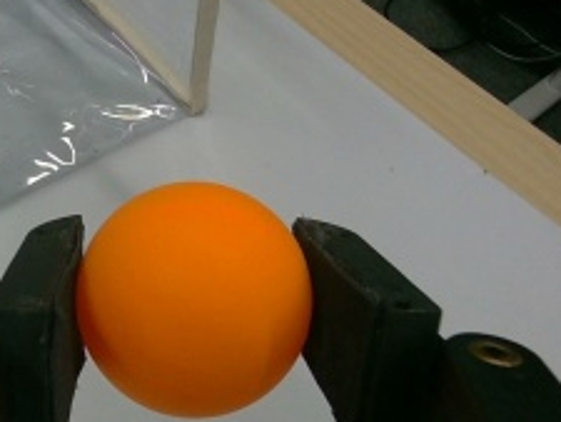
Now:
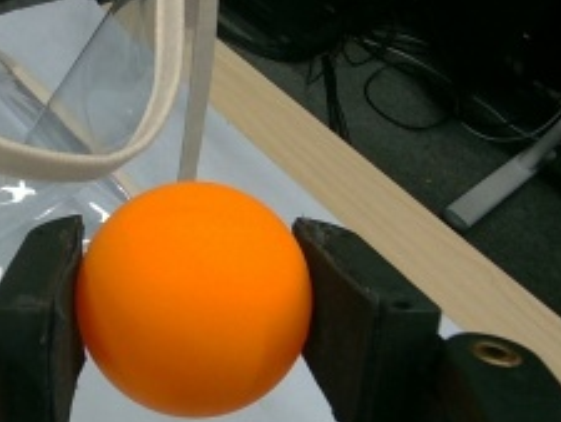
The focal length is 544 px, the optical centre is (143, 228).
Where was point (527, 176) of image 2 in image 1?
[558, 96]
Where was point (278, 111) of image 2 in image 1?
out of view
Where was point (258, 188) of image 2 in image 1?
[284, 51]
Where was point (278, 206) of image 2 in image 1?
[307, 69]
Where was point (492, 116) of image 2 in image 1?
[521, 35]
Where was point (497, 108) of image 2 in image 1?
[526, 27]
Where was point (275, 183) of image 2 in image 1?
[303, 47]
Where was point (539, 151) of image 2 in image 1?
out of view
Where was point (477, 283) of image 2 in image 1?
[530, 154]
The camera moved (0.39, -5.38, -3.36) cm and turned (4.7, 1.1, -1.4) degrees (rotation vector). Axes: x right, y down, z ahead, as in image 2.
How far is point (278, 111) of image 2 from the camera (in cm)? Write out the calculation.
In image 1: out of view, so can't triangulate
Depth by eye ≈ 48.2 cm
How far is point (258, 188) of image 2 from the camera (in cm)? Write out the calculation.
In image 1: (284, 51)
Lens distortion: small
Without the rotation = (284, 51) rotated by (-4.7, -1.1, 1.4) degrees = (273, 103)
Parallax in y = 103 − 188 = -85 px
Pixels from centre = 103 − 228 = -125 px
Depth = (focal length × move down − pixels from centre × move ahead) / parallax = (544 × (-5.38) − (-125) × (-3.36)) / (-85) = (-2926.72 − 420) / (-85) = -3346.72 / (-85) = 39.4 cm
